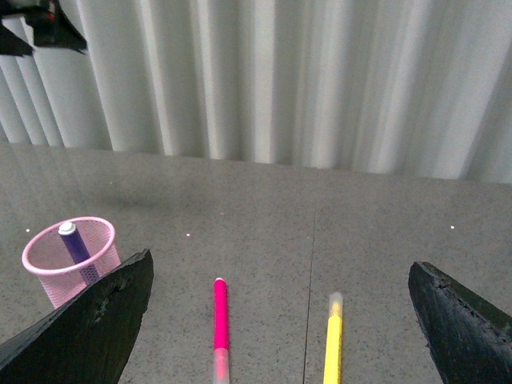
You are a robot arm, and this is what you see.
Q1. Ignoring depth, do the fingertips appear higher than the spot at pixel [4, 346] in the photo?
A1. Yes.

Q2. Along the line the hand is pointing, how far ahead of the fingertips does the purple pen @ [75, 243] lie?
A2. 17.2 centimetres.

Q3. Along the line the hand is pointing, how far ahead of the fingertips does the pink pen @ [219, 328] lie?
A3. 14.4 centimetres.

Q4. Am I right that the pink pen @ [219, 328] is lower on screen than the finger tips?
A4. Yes.

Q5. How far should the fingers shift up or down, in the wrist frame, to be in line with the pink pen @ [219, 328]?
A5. Down 21.9 centimetres.

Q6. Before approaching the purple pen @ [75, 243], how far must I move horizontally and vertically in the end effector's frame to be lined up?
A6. Left 18.8 centimetres; down 12.9 centimetres.

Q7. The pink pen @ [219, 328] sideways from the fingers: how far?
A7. Left 4.7 centimetres.

